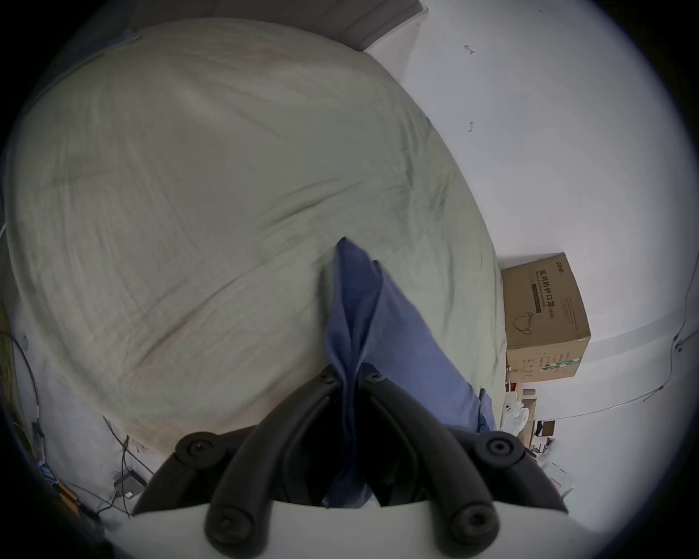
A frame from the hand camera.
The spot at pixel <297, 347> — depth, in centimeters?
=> 11 cm.
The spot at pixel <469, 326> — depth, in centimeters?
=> 36 cm.
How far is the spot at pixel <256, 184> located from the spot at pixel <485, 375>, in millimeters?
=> 604 mm.
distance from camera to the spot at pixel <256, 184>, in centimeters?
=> 12 cm.
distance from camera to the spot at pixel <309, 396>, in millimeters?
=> 75 mm.
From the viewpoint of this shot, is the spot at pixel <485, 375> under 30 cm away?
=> No.
